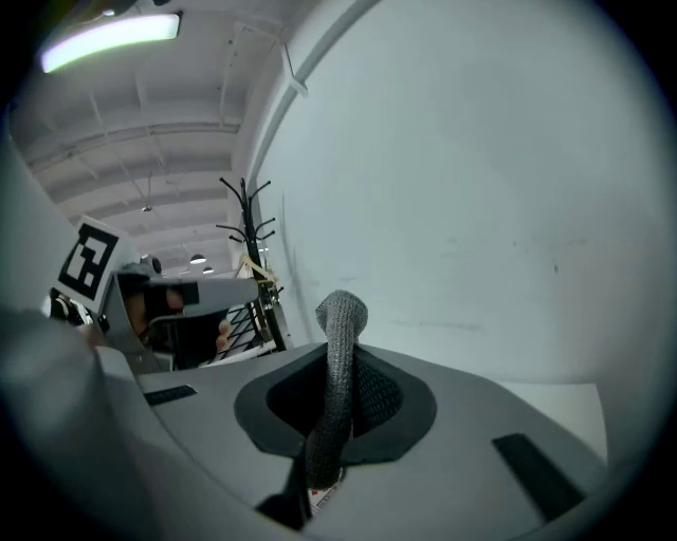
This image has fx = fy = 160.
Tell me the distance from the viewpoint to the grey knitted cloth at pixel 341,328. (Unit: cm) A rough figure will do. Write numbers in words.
ten centimetres
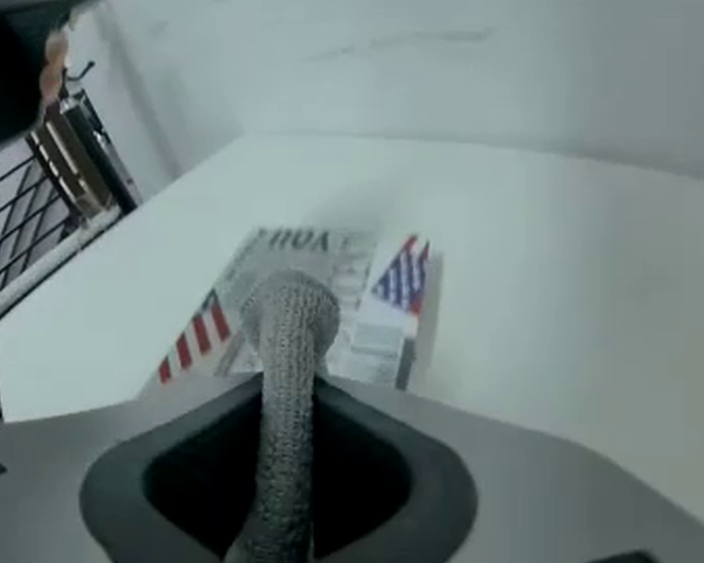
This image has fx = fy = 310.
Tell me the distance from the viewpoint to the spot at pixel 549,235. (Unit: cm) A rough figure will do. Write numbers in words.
twenty-seven centimetres
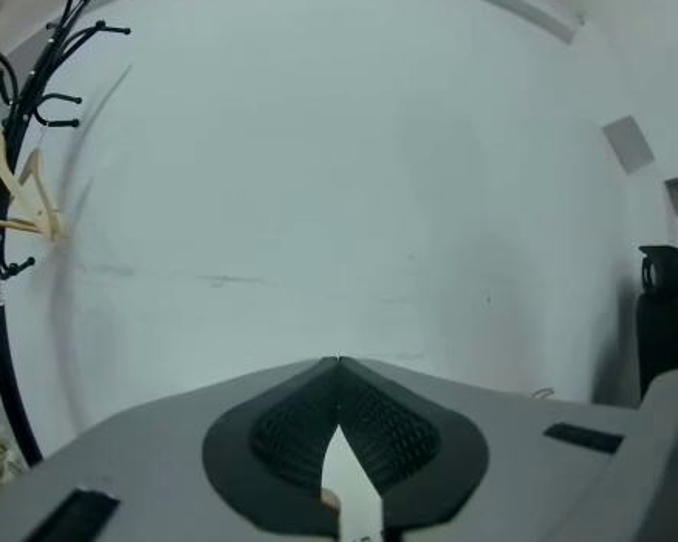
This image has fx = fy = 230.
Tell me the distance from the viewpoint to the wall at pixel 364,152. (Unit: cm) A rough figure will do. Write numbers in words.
forty-six centimetres
